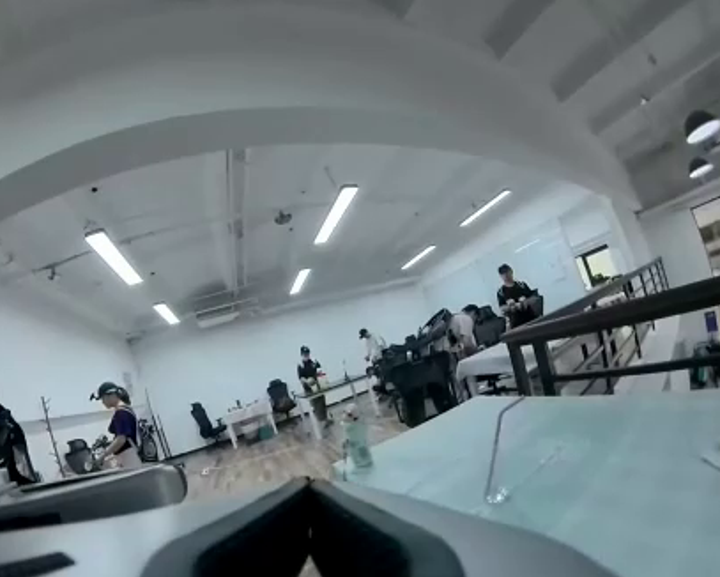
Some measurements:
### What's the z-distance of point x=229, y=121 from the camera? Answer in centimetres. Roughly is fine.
Estimated at 92 cm.

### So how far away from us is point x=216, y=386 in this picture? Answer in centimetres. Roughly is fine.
That's 476 cm.

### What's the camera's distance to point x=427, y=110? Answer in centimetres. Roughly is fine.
The camera is 136 cm from point x=427, y=110.

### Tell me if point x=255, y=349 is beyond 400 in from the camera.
nope

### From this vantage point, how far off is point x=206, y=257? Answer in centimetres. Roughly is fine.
Close to 397 cm.

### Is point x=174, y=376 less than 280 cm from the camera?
nope

